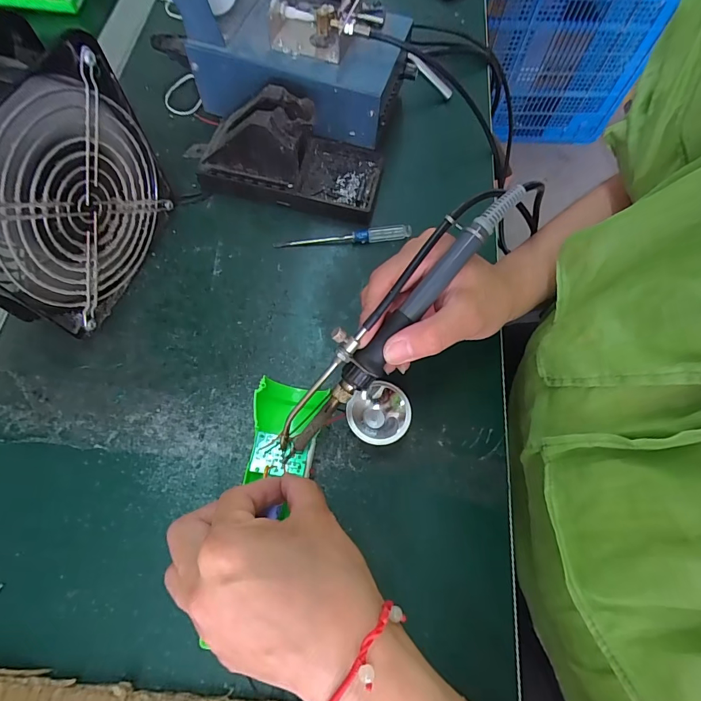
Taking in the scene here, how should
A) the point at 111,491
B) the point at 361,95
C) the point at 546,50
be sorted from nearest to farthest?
the point at 111,491, the point at 361,95, the point at 546,50

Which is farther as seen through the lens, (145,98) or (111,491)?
(145,98)

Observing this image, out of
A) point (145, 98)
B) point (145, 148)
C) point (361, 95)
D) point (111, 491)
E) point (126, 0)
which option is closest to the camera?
point (111, 491)

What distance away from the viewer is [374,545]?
0.876 feet

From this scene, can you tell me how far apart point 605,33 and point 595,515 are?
1.514 metres

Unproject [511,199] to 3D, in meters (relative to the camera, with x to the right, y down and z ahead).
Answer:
(0.092, -0.086, 0.228)

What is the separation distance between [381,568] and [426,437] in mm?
94

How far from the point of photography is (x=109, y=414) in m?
0.299

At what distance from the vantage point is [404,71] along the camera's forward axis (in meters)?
0.396

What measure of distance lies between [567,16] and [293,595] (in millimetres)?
1537

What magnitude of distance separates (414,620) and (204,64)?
1.579 feet

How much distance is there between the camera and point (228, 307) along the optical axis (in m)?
0.337

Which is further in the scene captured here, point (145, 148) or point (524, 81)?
point (524, 81)

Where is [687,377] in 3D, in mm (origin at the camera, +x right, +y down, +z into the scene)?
(152, 12, 181)

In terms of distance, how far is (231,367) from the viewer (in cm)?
31.6

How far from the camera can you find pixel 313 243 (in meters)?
0.362

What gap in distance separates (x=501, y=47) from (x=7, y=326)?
139.5 cm

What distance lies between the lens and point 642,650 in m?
0.162

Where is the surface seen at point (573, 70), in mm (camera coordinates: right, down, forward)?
(689, -866, 1235)

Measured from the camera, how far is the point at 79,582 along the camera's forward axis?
0.258 metres

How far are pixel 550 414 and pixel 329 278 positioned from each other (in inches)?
7.98

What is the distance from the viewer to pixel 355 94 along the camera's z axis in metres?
0.344
